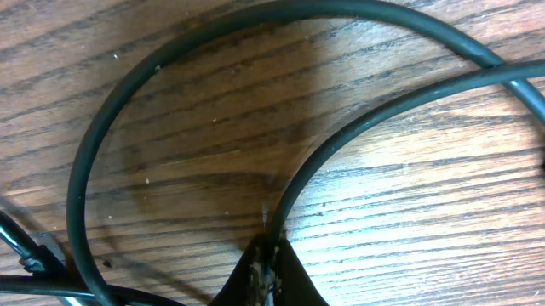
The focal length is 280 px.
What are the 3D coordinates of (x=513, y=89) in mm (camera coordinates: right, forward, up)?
(65, 74, 17)

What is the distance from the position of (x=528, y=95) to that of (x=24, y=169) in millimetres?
144

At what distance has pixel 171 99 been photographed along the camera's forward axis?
7.4 cm

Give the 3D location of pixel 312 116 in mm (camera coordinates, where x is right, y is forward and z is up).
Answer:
(11, 77, 10)

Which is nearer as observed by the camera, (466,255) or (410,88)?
(410,88)

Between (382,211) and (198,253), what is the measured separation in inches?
2.51

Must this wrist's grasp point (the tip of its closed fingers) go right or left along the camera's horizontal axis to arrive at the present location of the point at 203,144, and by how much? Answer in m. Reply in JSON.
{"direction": "left", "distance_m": 0.019}

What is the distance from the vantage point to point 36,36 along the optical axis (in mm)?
67

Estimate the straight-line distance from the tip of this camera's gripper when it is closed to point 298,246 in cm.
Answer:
1.0

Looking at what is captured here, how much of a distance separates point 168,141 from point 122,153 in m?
0.014

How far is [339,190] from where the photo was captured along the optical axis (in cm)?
8.7

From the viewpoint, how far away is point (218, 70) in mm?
71

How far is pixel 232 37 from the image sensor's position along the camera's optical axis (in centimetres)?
6.8

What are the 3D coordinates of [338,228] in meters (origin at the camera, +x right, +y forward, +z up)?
(0.022, 0.093, -0.025)

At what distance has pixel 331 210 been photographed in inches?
3.54

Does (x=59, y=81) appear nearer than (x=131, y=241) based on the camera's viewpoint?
Yes

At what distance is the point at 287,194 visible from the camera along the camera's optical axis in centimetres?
8.5

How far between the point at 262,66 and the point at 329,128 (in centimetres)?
2.5

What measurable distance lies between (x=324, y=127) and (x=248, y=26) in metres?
0.033

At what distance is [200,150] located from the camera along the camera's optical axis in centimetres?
8.0

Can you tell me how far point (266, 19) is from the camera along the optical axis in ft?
0.217

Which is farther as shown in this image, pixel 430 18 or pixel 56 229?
pixel 56 229

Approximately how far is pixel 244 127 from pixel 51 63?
2.03 inches

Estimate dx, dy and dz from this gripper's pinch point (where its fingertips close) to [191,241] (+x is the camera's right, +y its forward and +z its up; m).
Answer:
(-0.027, -0.002, 0.004)
